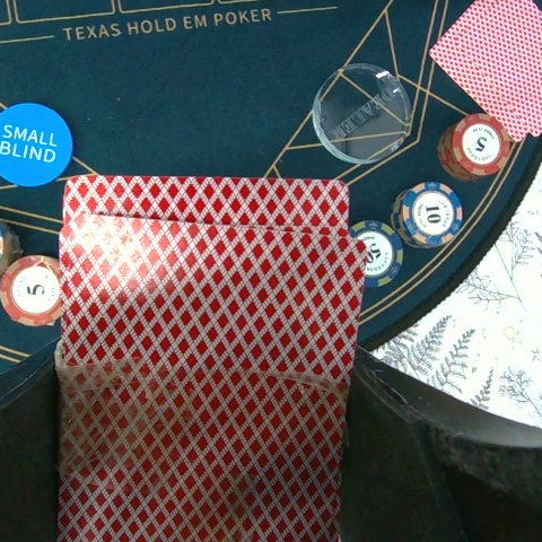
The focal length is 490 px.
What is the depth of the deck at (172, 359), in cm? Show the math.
Physical size ≈ 6.5 cm
Opposite edges: (55, 357), (352, 364)
Size in the image = √((352 - 55)² + (364 - 357)²) = 297 px
Distance from the camera = focal length · physical size / size in the image = 490 · 6.5 / 297 = 10.7 cm
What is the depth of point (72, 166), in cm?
29.6
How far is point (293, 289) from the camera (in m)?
0.11
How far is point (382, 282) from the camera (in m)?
0.29
